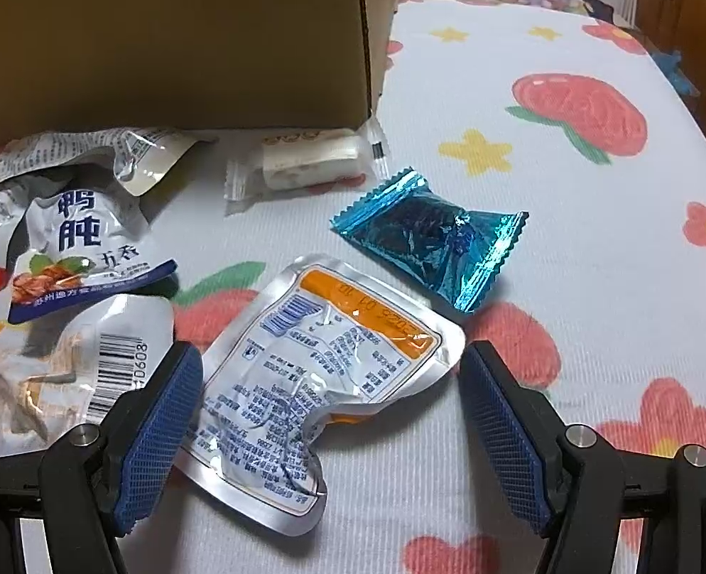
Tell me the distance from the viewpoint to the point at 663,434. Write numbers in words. one hundred five millimetres
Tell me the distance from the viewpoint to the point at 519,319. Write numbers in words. one hundred thirty-five millimetres
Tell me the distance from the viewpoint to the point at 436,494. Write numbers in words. one hundred seven millimetres
